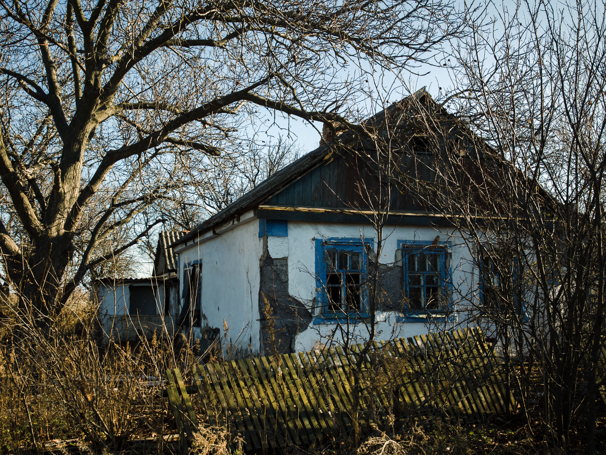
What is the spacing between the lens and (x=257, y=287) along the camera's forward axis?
851 cm

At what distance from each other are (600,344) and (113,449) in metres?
3.93

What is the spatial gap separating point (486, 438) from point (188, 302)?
11.1 m

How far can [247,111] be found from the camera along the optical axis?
9.60m

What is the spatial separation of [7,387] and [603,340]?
16.5 feet

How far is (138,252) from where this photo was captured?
28094 mm

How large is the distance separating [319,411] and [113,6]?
595cm

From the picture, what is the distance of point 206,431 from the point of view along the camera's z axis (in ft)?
10.5

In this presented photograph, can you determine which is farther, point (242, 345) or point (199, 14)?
point (242, 345)

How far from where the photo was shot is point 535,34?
4.18 meters

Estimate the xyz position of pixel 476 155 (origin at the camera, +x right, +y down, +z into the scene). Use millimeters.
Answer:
(1530, -636, 4524)

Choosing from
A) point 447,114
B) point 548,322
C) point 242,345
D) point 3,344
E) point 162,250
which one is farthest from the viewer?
point 162,250

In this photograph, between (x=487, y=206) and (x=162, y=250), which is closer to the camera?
(x=487, y=206)

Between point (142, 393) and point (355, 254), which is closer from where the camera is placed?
point (142, 393)

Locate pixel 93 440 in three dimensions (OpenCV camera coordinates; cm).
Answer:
(-171, 174, 417)

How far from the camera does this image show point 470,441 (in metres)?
4.48

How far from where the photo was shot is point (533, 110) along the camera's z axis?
13.7 feet

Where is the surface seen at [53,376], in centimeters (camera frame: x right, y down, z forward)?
(-210, 125, 430)

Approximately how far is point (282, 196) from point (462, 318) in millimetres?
3847

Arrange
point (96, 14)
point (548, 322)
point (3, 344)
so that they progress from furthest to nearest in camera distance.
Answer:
point (96, 14) → point (3, 344) → point (548, 322)

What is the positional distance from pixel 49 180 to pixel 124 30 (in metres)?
7.54

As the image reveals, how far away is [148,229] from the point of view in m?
17.2

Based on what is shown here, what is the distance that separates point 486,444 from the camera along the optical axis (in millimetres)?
4457
